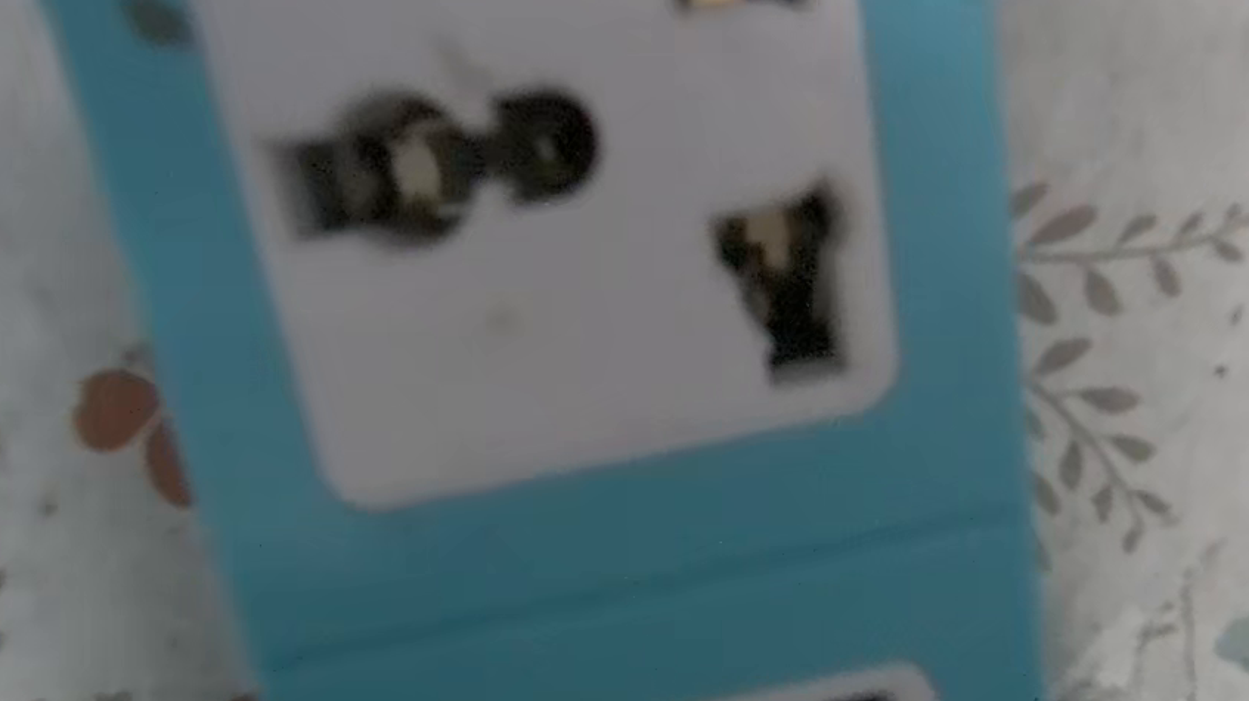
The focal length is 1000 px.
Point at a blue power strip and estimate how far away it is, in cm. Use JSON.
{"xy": [608, 483], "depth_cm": 5.9}
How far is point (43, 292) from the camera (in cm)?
8.2
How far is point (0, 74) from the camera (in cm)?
7.8
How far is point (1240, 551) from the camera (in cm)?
9.9
